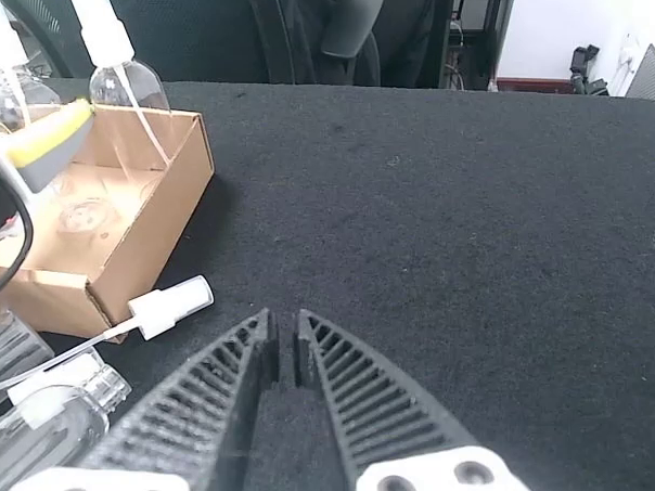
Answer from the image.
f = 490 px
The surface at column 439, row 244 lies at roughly 30cm from the camera.
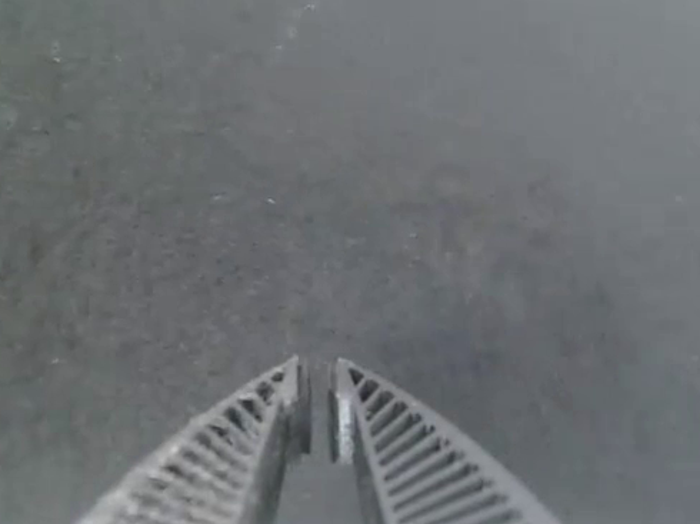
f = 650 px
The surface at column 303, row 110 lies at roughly 26cm from the camera.
